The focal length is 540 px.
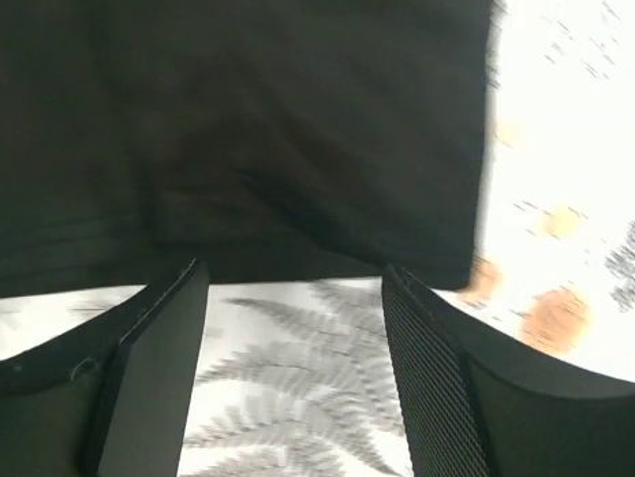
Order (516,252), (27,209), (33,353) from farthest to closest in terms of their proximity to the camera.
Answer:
1. (516,252)
2. (27,209)
3. (33,353)

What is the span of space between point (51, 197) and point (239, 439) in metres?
0.125

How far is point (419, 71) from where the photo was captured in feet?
0.589

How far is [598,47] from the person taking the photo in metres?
0.183

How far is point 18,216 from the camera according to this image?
0.616ft

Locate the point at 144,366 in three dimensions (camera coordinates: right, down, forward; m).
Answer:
(-0.030, 0.022, 0.092)

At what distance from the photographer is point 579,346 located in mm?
225

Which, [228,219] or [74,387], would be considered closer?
[74,387]

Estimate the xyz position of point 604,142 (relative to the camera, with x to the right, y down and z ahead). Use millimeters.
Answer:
(104, -35, 195)

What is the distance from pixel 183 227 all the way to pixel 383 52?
0.303 ft

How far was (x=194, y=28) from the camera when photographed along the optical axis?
0.551 ft

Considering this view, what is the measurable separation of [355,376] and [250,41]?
0.446 feet

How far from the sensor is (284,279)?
20.3 centimetres

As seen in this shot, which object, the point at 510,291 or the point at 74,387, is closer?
the point at 74,387

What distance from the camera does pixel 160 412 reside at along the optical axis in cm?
10.3

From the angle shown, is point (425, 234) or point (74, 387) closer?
point (74, 387)

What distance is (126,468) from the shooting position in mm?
83

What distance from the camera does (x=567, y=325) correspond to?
0.221 metres

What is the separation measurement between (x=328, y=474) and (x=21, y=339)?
0.461 feet

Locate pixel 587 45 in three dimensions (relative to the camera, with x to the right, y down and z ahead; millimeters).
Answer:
(93, -66, 182)

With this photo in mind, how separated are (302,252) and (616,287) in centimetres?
12.6

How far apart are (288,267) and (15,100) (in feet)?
0.362

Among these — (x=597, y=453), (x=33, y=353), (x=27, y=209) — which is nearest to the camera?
(x=597, y=453)
